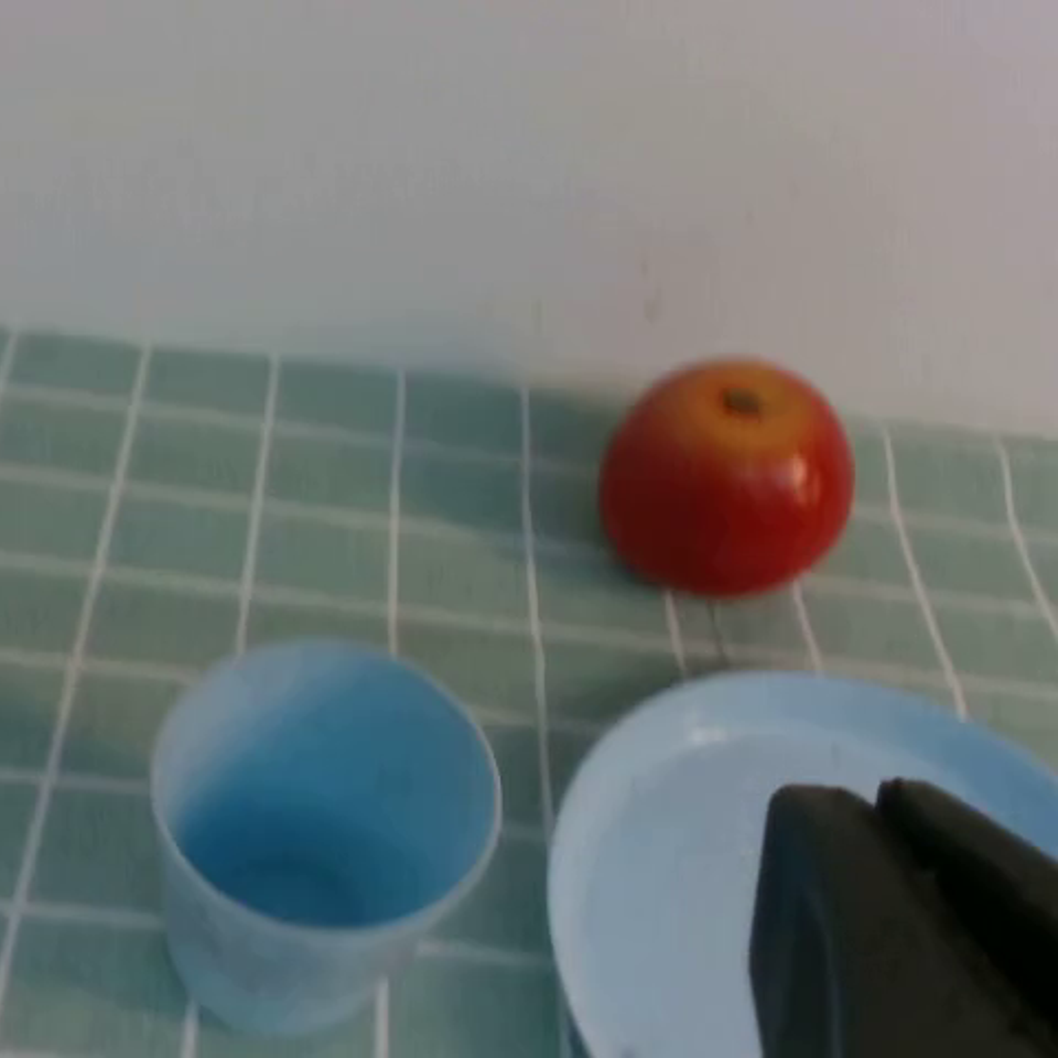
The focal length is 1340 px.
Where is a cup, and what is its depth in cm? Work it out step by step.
Pixel: (327, 827)
Edge pixels: (309, 639), (349, 1014)
Apparent size = √((349 - 309)² + (1014 - 639)²) = 377 px
Real size ≈ 9.2 cm
Depth = focal length · real size / apparent size = 1340 · 9.2 / 377 = 32.7 cm
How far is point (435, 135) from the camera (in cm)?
45.8
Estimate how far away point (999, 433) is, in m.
0.557
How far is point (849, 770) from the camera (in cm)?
42.0
